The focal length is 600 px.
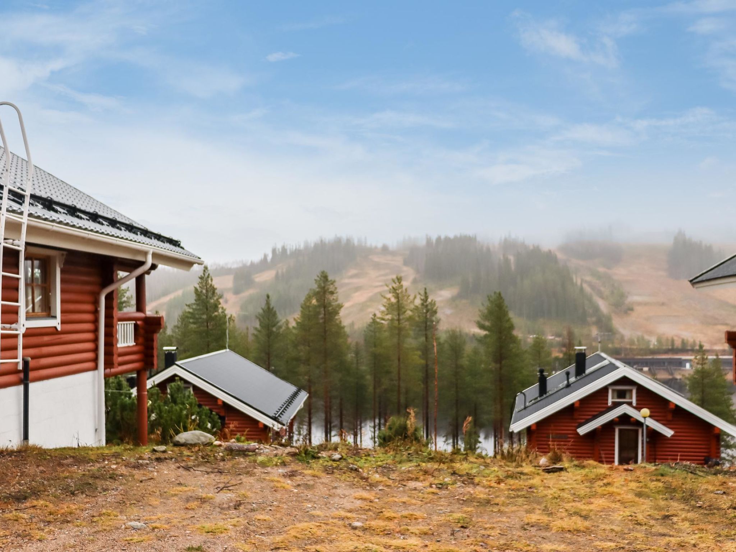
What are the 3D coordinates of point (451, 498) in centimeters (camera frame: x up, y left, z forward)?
(-250, -94, 673)

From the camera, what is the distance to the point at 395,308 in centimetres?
4447

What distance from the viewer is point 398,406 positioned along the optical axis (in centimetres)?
4428

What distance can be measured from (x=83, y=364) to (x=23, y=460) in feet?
12.7

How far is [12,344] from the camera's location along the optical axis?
28.9 feet

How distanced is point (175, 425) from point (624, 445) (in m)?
16.2

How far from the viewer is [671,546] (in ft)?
17.3

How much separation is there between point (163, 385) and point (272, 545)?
52.4ft

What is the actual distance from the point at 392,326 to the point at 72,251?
35.1 m

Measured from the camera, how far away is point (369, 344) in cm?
4903

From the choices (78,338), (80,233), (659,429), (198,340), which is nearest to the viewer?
(80,233)

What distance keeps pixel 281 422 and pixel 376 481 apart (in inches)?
459

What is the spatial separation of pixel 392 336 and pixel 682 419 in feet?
82.9

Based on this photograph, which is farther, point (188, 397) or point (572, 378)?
point (572, 378)

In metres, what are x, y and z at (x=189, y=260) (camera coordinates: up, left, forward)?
(0.34, 3.89, 13.05)

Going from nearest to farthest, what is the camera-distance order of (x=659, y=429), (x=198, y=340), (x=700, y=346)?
1. (x=659, y=429)
2. (x=198, y=340)
3. (x=700, y=346)

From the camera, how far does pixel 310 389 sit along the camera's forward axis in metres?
43.9

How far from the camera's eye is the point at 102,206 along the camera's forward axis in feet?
45.4

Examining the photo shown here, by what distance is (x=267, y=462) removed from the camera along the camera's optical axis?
7902mm

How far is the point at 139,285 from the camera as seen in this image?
44.7 ft

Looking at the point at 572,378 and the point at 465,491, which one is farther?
the point at 572,378

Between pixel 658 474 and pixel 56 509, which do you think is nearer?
pixel 56 509

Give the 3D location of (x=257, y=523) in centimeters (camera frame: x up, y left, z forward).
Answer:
(-226, 101, 545)
